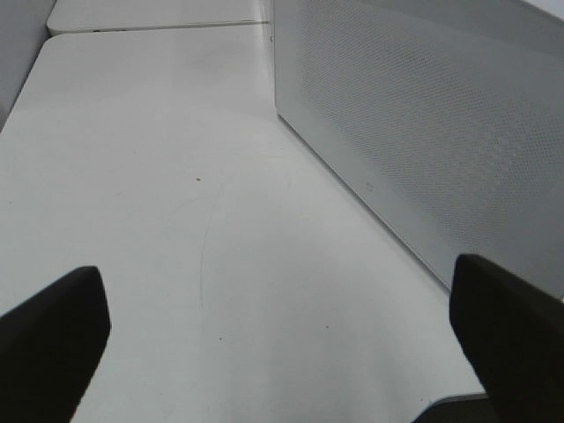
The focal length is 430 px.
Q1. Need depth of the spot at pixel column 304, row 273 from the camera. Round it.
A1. About 41 centimeters

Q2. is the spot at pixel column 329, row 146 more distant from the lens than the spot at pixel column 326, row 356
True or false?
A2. True

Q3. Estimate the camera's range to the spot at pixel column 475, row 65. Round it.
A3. About 27 centimeters

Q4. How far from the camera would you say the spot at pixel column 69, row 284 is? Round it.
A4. About 10 centimeters

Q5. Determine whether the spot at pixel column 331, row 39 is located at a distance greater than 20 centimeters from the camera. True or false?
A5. True

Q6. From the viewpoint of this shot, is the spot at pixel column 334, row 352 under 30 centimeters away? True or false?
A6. False

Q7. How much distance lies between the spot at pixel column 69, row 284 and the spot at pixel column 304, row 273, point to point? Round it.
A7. About 32 centimeters

